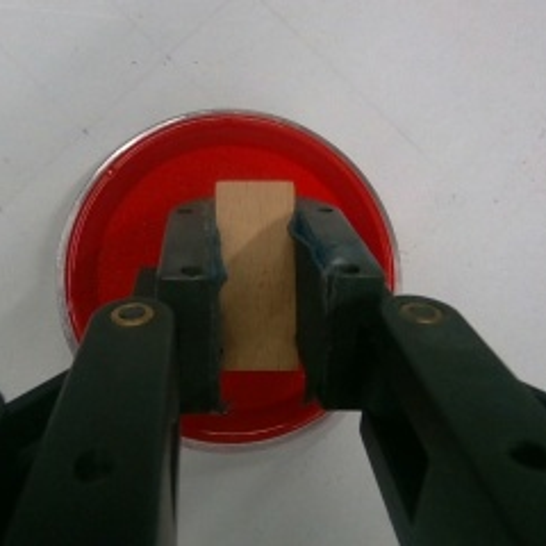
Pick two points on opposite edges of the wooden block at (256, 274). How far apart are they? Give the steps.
Actual size ≈ 3.7 cm
Edge pixels: (255, 182), (258, 369)
Size in the image = √((258 - 255)² + (369 - 182)²) = 187 px
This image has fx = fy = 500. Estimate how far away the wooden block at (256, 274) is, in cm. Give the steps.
Depth = focal length × actual size / size in the image = 500 × 3.7 / 187 = 9.9 cm
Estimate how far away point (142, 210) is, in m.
0.12
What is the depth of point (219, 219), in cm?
10.0
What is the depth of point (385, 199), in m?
0.13
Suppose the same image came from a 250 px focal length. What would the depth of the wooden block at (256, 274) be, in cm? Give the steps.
Depth = focal length × actual size / size in the image = 250 × 3.7 / 187 = 4.9 cm
